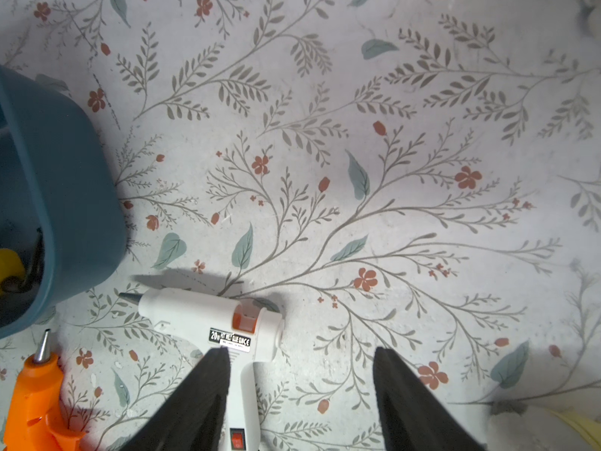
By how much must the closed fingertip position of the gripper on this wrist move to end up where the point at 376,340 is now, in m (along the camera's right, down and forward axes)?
(0.054, 0.027, 0.084)

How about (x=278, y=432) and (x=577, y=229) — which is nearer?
(x=577, y=229)

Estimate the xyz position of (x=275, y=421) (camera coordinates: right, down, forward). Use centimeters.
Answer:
(-1.9, 14.1, 19.7)

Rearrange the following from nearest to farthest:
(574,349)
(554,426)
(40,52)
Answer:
(554,426), (574,349), (40,52)

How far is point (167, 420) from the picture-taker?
2.44 inches

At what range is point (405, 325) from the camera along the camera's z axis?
0.579 feet

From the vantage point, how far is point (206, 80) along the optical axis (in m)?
0.184

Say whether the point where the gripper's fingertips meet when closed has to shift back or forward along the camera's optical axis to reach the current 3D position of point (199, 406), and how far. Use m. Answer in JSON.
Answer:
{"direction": "back", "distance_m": 0.025}

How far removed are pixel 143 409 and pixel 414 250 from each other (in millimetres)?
250

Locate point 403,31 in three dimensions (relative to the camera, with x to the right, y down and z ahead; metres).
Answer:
(0.067, -0.118, 0.162)

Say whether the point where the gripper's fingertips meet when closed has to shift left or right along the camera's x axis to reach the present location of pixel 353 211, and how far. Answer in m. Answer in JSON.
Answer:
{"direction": "right", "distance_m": 0.037}

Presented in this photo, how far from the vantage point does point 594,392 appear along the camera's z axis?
0.162 metres

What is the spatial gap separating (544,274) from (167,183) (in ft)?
0.877

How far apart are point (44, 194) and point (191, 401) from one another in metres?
0.145

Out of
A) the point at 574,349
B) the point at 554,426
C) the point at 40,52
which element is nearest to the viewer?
the point at 554,426

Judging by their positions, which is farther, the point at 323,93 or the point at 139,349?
the point at 139,349

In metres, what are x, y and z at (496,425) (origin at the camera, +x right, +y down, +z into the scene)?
(0.119, 0.114, 0.156)

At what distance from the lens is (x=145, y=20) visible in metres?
0.188

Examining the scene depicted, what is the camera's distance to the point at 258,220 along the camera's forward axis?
0.187 metres

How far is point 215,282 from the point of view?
195 mm

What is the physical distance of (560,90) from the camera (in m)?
0.152

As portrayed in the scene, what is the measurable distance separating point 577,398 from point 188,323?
0.849 feet

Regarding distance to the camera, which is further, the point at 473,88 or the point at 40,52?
the point at 40,52

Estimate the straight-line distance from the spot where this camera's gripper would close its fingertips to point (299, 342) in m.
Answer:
0.098

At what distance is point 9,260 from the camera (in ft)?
0.655

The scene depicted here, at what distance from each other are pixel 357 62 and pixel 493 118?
93mm

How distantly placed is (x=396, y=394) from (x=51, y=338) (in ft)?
0.963
